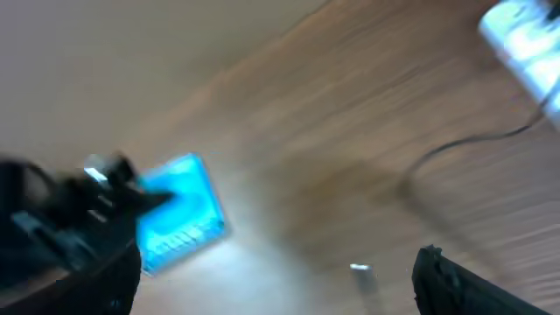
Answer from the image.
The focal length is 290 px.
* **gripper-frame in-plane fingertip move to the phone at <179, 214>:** Left by 8 centimetres, down by 7 centimetres
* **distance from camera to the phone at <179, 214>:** 23 centimetres
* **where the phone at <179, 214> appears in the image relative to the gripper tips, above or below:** Above
